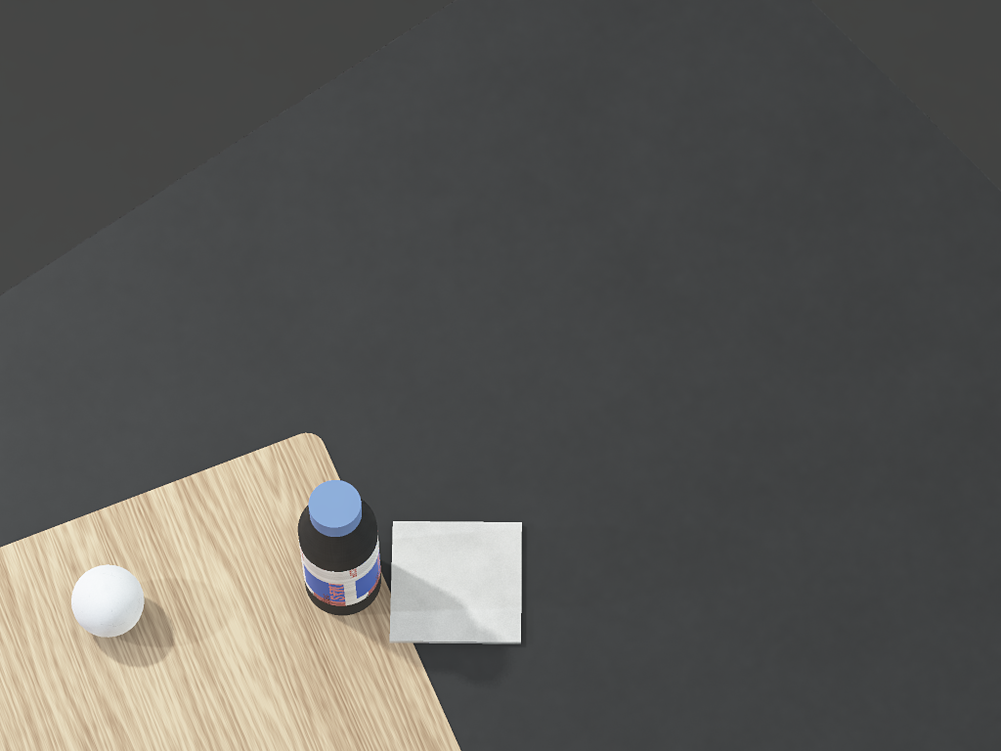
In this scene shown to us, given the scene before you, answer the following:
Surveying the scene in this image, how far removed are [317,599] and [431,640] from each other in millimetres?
72

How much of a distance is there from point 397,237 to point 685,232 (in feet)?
0.606

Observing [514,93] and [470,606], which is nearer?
[470,606]

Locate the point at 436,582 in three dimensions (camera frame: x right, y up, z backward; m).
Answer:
(-0.039, -0.124, -1.817)

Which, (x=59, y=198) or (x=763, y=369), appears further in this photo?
(x=59, y=198)

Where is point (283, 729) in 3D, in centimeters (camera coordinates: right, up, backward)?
(-12.7, -20.8, -177.7)

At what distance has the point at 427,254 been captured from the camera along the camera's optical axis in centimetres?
192.5

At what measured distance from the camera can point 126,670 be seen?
5.884 feet

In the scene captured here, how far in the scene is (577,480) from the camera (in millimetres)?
1852

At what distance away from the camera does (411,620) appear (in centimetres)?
180.5

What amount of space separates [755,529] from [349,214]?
0.335 meters

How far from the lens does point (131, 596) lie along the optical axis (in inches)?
69.94

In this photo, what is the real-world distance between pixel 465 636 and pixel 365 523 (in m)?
0.109

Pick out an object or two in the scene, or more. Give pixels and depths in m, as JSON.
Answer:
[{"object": "tile", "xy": [456, 582], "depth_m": 1.817}, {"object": "ball", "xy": [108, 600], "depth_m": 1.769}]

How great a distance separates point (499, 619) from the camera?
1806mm

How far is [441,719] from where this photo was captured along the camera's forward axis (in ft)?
5.840

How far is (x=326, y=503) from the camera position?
1723mm

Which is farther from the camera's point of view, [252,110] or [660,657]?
[252,110]
